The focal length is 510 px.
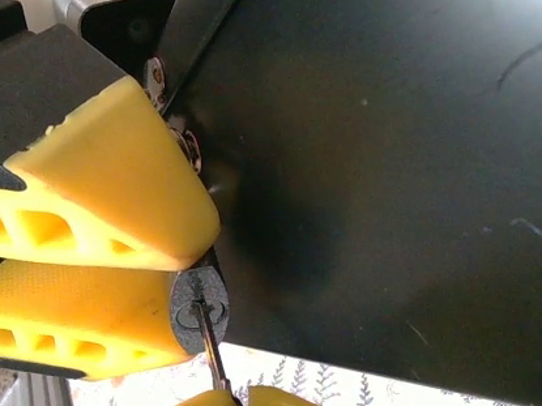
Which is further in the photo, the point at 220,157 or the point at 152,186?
the point at 220,157

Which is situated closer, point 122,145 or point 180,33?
point 122,145

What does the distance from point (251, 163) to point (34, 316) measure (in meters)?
0.06

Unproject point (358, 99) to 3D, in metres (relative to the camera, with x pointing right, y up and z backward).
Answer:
(0.013, 0.016, -0.079)

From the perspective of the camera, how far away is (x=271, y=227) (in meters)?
0.11

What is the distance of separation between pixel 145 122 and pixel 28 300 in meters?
0.06

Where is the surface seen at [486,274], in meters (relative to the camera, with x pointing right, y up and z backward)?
(0.028, -0.009, -0.068)

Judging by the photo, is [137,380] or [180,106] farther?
[137,380]

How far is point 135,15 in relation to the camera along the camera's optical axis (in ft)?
0.53

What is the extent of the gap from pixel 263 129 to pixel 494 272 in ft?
0.18

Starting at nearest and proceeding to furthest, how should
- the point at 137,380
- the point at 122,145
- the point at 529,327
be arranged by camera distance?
the point at 529,327
the point at 122,145
the point at 137,380

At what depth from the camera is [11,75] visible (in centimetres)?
10.2

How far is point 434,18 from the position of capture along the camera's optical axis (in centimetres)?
6.3

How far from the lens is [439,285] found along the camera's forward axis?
7.5 cm

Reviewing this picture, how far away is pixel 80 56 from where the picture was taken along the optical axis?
0.359ft

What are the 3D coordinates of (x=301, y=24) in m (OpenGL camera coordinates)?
(0.005, 0.029, -0.085)

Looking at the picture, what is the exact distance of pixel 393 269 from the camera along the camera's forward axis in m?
0.08

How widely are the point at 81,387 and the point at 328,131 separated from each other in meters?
0.53

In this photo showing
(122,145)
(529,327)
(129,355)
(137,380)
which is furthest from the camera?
(137,380)

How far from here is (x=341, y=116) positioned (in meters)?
0.08

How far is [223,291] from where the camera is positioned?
0.10 metres

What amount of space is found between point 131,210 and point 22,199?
0.062 feet

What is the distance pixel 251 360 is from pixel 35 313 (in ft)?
0.86
